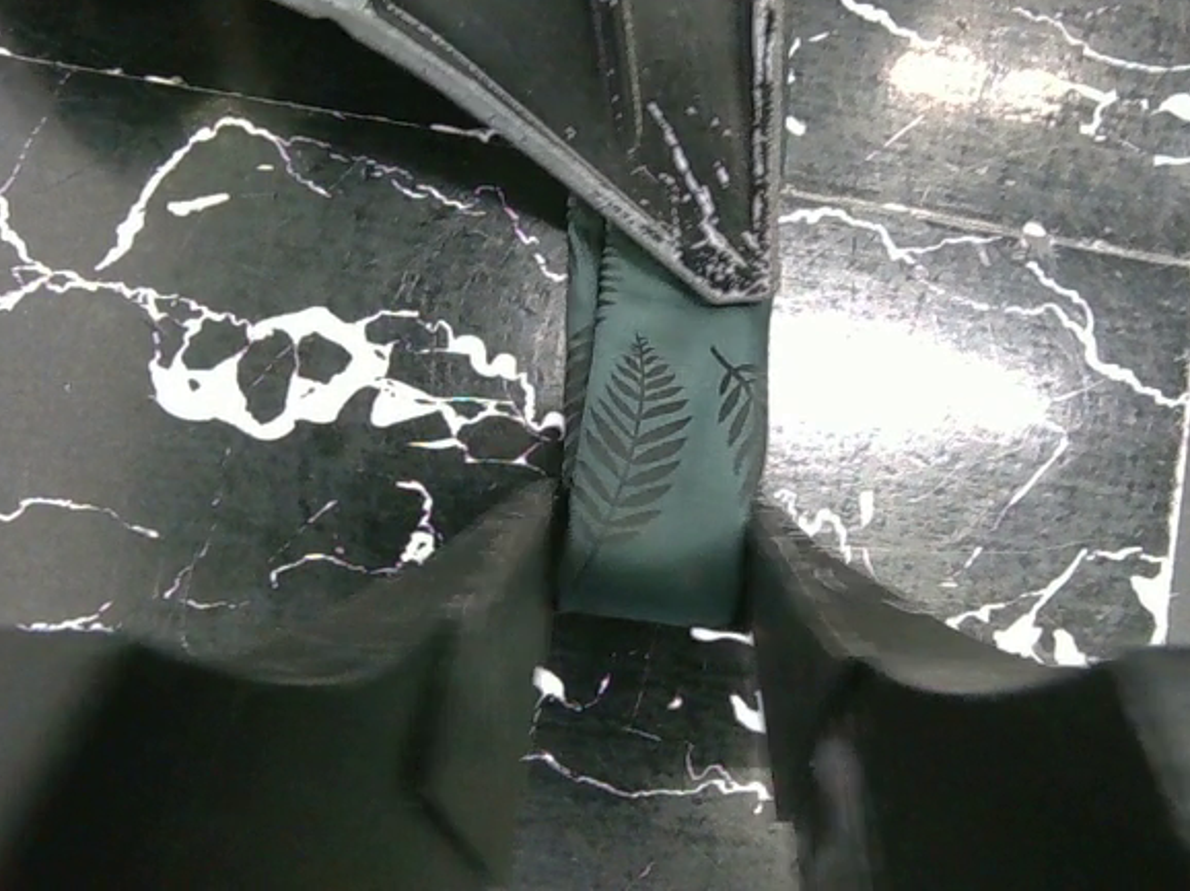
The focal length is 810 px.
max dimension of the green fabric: 59 mm
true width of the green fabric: 37 mm
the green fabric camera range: 134 mm
